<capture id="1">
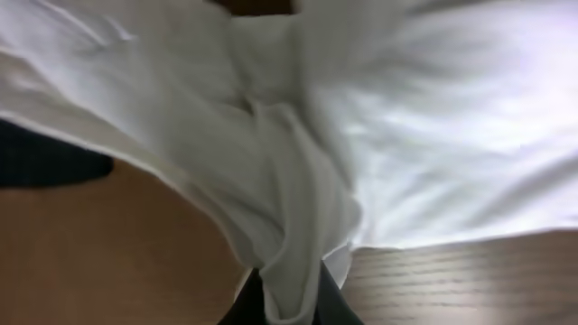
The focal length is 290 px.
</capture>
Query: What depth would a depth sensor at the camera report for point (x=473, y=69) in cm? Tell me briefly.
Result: Roughly 14.4 cm from the viewpoint.
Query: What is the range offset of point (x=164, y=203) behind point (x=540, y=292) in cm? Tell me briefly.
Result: Roughly 6.9 cm.
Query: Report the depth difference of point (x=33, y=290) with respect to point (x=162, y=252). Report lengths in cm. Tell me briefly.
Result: 6.5 cm more distance.
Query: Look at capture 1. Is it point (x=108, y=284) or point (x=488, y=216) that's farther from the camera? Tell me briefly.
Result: The farther one is point (x=108, y=284).
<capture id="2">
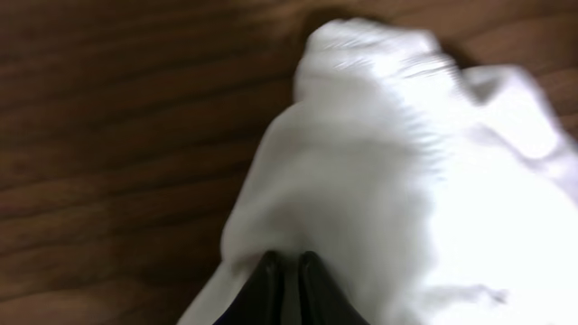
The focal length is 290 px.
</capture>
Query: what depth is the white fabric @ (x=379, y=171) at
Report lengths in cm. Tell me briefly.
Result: 10.7 cm from the camera.
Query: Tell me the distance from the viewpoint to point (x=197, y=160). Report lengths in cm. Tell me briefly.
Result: 10.1 cm.
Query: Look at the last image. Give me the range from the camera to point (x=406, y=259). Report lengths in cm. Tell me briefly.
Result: Roughly 10.8 cm.
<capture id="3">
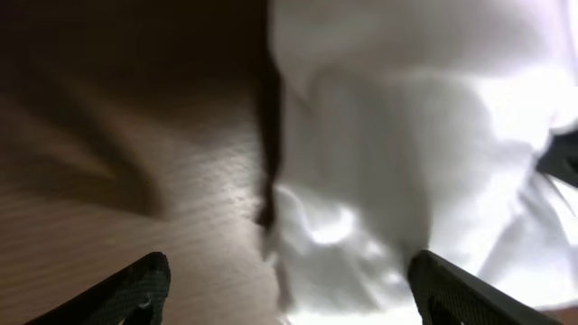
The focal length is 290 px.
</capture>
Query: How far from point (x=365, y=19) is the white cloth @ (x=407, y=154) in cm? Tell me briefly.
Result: approx 4.5 cm
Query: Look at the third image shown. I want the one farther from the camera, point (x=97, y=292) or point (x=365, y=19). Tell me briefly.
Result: Point (x=365, y=19) is the more distant one.
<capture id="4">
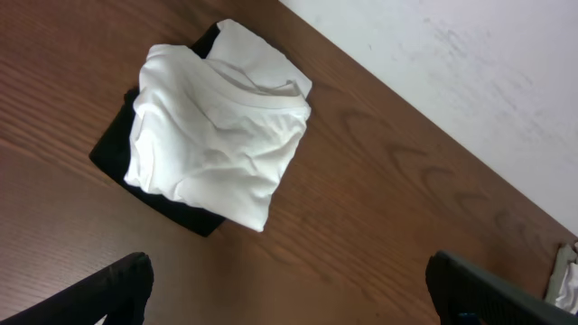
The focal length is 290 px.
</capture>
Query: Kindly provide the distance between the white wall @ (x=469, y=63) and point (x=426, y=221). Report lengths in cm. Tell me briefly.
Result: 28.4 cm
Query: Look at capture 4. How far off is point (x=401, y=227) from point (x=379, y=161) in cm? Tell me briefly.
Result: That's roughly 12.5 cm.
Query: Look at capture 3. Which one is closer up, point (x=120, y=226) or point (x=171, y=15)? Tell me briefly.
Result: It looks like point (x=171, y=15) is nearer.
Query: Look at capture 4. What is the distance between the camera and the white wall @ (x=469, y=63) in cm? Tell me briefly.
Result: I'd say 41.7 cm.
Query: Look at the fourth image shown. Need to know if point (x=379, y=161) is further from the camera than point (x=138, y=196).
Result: yep
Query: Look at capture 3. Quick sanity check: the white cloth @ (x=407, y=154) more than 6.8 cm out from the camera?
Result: yep
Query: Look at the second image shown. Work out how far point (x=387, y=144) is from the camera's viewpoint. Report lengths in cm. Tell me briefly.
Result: The camera is 10.9 cm from point (x=387, y=144).
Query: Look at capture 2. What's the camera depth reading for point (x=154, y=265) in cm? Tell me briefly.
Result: I'd estimate 10.1 cm.
